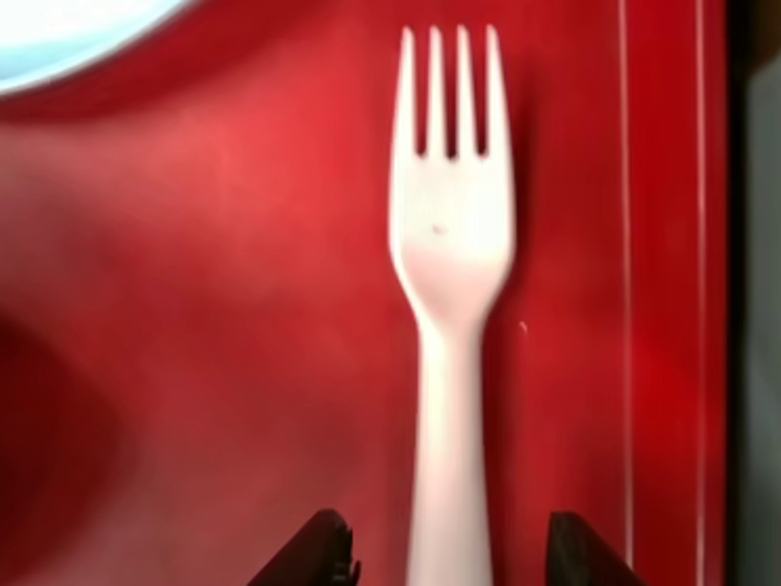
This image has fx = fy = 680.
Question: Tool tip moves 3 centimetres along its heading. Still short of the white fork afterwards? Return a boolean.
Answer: true

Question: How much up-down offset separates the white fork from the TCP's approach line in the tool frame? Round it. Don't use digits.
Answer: up by three centimetres

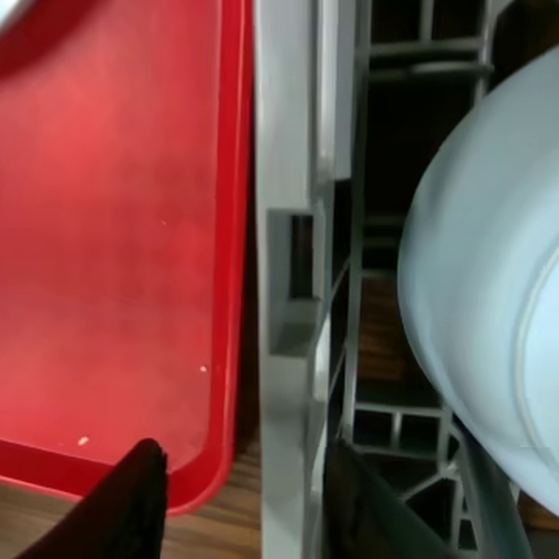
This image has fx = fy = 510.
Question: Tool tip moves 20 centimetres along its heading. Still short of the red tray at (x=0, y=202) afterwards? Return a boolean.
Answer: false

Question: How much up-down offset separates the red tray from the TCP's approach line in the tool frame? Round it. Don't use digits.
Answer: up by one centimetre

